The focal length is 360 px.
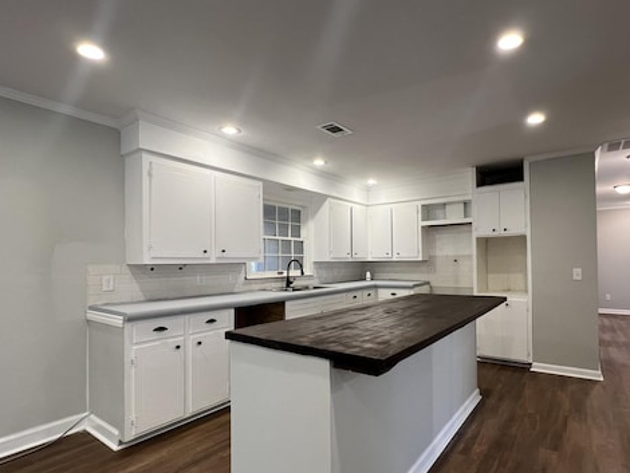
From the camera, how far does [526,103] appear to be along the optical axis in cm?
258

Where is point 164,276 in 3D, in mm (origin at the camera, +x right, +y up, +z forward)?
(-1342, -382, 3409)

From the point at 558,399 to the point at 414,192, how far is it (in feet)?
10.2

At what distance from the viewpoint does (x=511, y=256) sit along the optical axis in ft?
14.6

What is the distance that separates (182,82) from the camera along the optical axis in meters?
2.52

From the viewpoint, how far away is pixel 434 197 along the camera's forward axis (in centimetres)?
485

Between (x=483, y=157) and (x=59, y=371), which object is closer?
(x=59, y=371)

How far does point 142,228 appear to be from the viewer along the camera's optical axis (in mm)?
3050

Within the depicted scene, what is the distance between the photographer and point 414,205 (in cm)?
504

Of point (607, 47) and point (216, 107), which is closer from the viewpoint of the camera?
point (607, 47)

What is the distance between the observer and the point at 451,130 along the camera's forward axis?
319 cm

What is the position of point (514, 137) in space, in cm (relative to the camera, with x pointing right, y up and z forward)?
(194, 96, 330)

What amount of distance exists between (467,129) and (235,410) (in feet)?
9.53

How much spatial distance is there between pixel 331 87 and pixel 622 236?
784 cm

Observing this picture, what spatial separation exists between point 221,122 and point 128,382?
6.97 feet

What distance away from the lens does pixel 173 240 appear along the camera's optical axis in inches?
126

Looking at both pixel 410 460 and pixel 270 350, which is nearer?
pixel 270 350

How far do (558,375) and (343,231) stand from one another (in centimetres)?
320

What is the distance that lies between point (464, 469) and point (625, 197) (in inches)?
272

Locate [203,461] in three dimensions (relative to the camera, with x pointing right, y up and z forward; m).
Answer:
(-0.71, -1.47, 2.32)

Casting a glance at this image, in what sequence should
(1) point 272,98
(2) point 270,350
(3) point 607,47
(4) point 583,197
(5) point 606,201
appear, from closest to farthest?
(2) point 270,350, (3) point 607,47, (1) point 272,98, (4) point 583,197, (5) point 606,201

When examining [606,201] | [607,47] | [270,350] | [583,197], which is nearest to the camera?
[270,350]

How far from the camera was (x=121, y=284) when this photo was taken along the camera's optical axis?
316cm
